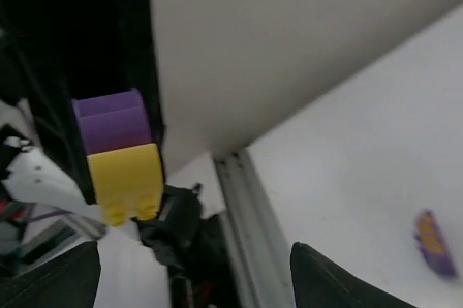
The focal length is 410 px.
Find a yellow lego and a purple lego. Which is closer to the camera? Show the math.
Yellow lego: at (128, 177), depth ~ 19.8 cm
Purple lego: at (429, 238), depth ~ 39.5 cm
Depths: 19.8 < 39.5
Answer: yellow lego
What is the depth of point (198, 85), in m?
0.747
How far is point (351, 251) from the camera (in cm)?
47.8
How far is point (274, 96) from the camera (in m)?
0.775
